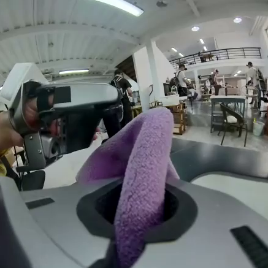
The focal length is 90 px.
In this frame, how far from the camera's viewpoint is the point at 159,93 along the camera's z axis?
2432 millimetres

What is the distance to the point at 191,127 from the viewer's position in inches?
83.84

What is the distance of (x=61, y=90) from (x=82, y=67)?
446.4cm

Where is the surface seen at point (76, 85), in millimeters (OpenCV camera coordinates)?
(-63, -52, 85)

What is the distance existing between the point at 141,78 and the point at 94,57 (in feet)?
6.73

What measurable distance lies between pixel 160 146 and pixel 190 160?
0.16 m

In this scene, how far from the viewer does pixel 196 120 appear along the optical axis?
7.014ft

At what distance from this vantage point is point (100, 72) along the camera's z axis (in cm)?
424.6

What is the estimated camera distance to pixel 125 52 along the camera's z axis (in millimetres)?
2665

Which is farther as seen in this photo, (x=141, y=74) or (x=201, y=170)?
(x=141, y=74)

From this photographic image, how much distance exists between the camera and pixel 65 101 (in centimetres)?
8.3

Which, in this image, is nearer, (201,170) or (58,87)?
(58,87)

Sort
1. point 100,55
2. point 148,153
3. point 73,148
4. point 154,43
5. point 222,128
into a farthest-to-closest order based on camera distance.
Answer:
point 100,55 → point 154,43 → point 222,128 → point 73,148 → point 148,153

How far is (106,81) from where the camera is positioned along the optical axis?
4.58 m

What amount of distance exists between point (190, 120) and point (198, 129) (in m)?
0.37

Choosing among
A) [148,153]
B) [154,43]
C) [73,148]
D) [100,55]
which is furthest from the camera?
[100,55]

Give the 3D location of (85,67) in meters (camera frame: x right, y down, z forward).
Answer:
(-2.050, -2.726, 3.066)

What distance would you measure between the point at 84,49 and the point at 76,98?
3.69 m

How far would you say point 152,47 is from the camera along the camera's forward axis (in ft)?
6.49

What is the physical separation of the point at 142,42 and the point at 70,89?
3423 millimetres

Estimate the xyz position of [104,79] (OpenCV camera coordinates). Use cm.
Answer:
(-165.2, -297.3, 450.5)

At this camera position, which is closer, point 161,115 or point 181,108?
point 161,115

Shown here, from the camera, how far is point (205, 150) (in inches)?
7.58
